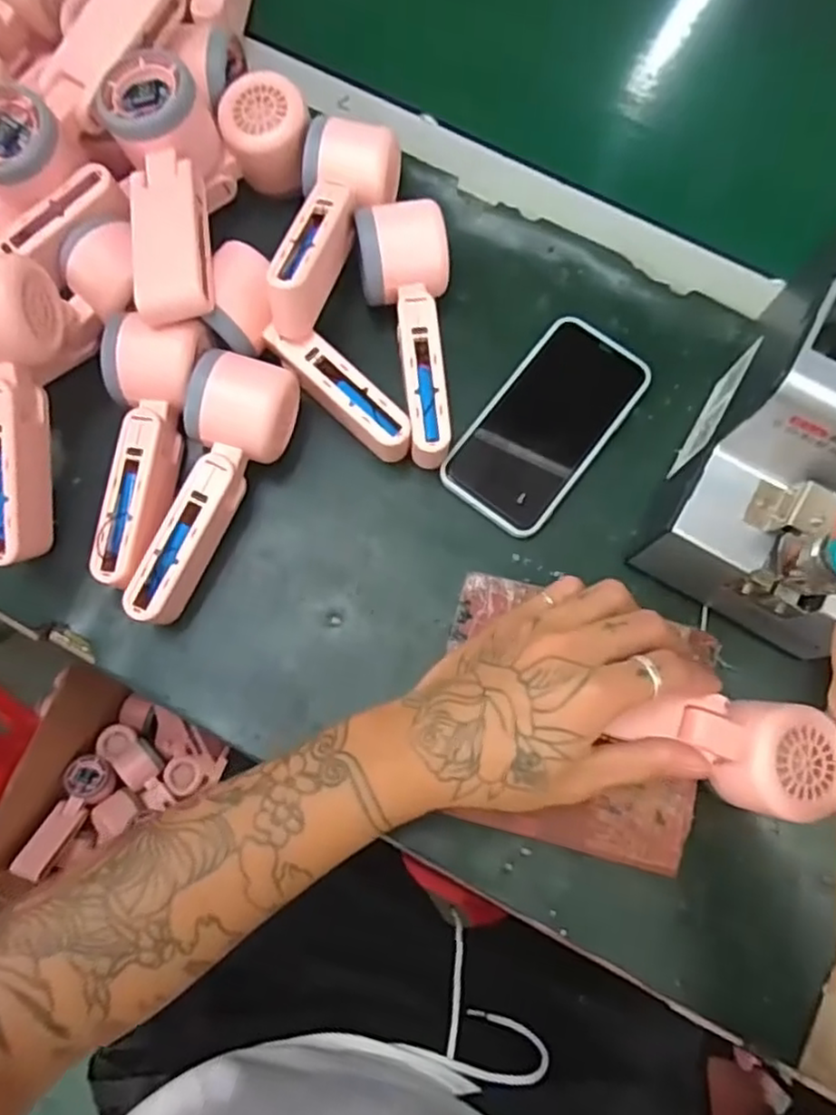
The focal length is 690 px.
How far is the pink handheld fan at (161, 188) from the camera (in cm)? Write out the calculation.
Edge pixels: (143, 49), (197, 318)
Real size ~ 16.4 cm
Size in pixels = sqrt((197 - 143)**2 + (318 - 49)**2) = 274 px
Depth = focal length * real size / size in pixels = 690 * 16.4 / 274 = 41.3 cm
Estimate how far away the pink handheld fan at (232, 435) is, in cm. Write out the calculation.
Edge pixels: (250, 358), (167, 625)
Real size ~ 16.6 cm
Size in pixels = sqrt((250 - 167)**2 + (625 - 358)**2) = 280 px
Depth = focal length * real size / size in pixels = 690 * 16.6 / 280 = 40.9 cm
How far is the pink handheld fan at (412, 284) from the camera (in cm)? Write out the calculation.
Edge pixels: (398, 201), (429, 470)
Real size ~ 17.0 cm
Size in pixels = sqrt((429 - 398)**2 + (470 - 201)**2) = 271 px
Depth = focal length * real size / size in pixels = 690 * 17.0 / 271 = 43.3 cm
